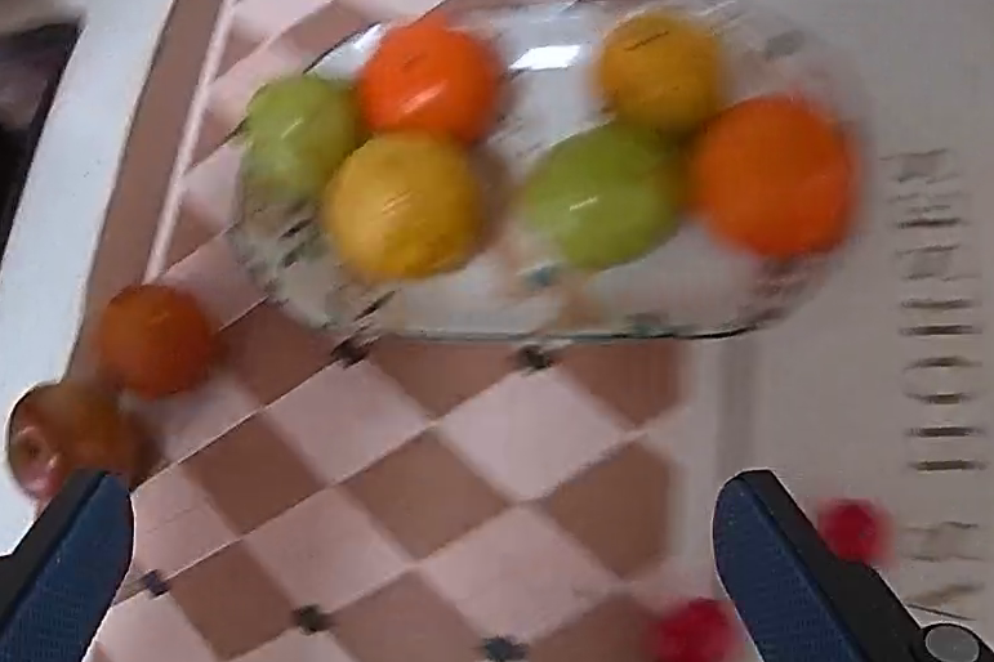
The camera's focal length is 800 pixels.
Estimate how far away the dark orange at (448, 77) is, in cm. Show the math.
Actual size ~ 6.2 cm
Edges: (362, 68), (501, 83)
Size in pixels = sqrt((501 - 362)**2 + (83 - 68)**2) = 140 px
Depth = focal length * actual size / size in pixels = 800 * 6.2 / 140 = 35.4 cm
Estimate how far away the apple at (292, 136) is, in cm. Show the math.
Actual size ~ 5.9 cm
Edges: (257, 181), (337, 81)
Size in pixels = sqrt((337 - 257)**2 + (181 - 81)**2) = 128 px
Depth = focal length * actual size / size in pixels = 800 * 5.9 / 128 = 36.9 cm
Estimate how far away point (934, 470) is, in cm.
25.9
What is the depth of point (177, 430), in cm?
37.6
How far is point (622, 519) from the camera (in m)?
0.295
